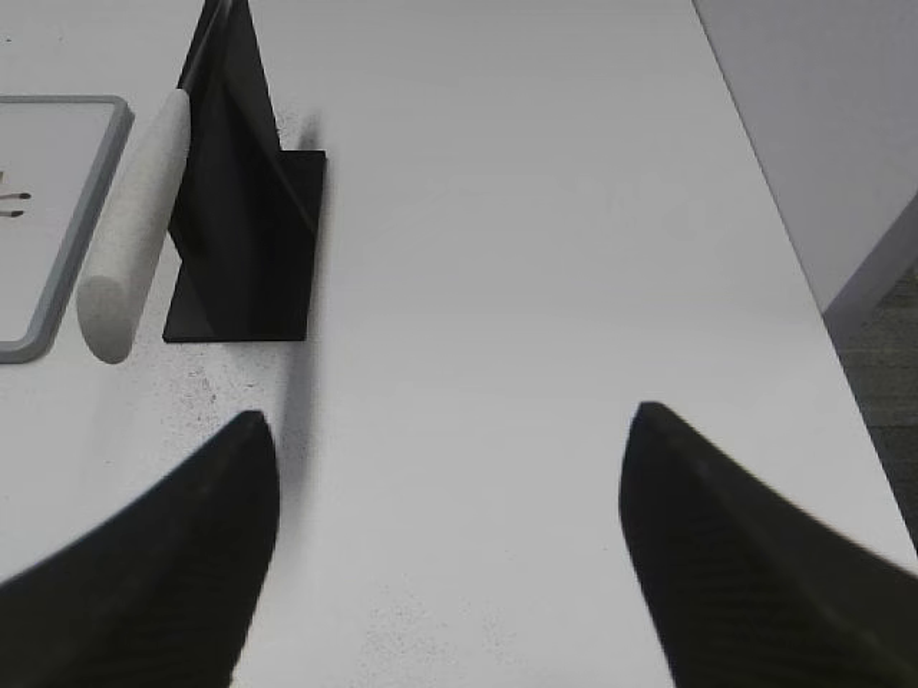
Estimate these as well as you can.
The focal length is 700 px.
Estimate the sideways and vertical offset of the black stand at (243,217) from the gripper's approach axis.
left by 110 mm; down by 36 mm
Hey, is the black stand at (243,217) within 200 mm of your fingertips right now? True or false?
false
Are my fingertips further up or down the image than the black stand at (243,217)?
down
